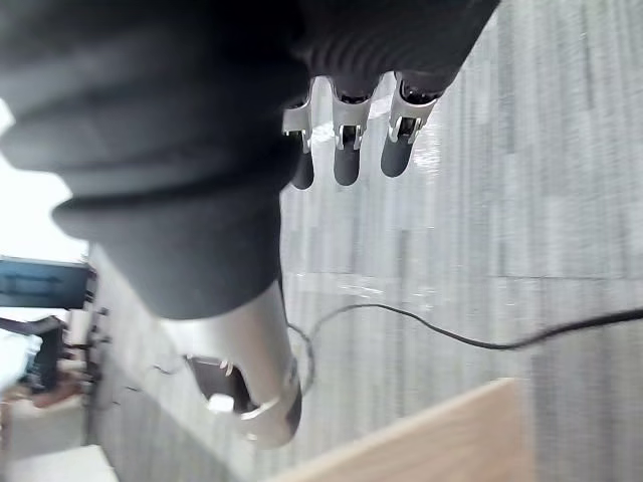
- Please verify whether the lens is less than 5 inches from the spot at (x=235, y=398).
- Yes
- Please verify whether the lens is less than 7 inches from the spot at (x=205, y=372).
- Yes
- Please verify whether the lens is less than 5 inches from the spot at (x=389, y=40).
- Yes
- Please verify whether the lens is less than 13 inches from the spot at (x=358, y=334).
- No
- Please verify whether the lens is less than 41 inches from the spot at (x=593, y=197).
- Yes
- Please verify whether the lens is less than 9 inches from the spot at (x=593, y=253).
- No
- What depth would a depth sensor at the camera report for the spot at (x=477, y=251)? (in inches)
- 24.2 inches
